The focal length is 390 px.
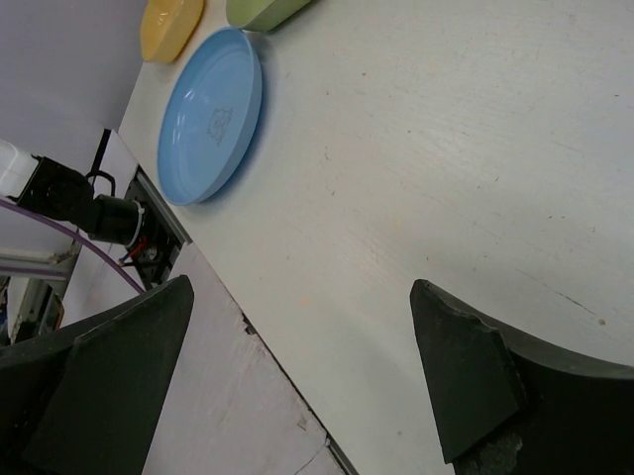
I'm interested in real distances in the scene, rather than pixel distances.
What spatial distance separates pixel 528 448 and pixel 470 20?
24.8 centimetres

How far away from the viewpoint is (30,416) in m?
0.066

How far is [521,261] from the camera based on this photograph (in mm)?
192

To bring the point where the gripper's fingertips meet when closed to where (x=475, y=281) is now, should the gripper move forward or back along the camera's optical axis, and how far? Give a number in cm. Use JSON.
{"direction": "forward", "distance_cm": 5.8}

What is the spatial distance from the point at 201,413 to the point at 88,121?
618mm

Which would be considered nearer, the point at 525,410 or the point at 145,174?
the point at 525,410

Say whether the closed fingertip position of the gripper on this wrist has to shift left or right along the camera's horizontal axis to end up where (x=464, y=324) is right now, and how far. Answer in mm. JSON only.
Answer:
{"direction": "right", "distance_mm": 43}

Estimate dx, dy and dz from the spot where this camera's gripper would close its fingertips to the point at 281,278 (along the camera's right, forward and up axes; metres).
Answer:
(-0.023, 0.170, -0.012)

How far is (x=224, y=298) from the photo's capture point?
1.231 ft

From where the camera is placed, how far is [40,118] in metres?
0.680

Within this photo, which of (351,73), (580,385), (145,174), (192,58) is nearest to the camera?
(580,385)

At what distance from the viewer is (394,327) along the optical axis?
0.778 feet

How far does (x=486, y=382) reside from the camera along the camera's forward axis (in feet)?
0.275

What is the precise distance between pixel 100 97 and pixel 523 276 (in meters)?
0.782

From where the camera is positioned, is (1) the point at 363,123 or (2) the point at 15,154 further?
(2) the point at 15,154

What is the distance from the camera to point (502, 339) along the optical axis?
8.6 cm

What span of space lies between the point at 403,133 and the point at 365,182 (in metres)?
0.042

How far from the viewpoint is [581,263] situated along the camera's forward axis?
174mm

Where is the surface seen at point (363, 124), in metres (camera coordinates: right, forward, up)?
(0.034, 0.284, 0.088)

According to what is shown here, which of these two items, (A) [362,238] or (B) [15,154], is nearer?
(A) [362,238]

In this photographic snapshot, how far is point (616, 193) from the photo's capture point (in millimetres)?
169

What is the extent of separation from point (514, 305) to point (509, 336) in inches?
4.59

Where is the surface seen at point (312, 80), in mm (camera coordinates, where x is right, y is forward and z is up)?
(-4, 336, 142)

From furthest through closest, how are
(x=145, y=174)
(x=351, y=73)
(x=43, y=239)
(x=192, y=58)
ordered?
(x=43, y=239)
(x=145, y=174)
(x=192, y=58)
(x=351, y=73)

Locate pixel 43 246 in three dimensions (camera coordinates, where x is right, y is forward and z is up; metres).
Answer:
(-0.556, 0.778, -0.007)

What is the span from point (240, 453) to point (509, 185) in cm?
28.7

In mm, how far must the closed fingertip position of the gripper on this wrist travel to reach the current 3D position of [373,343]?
115
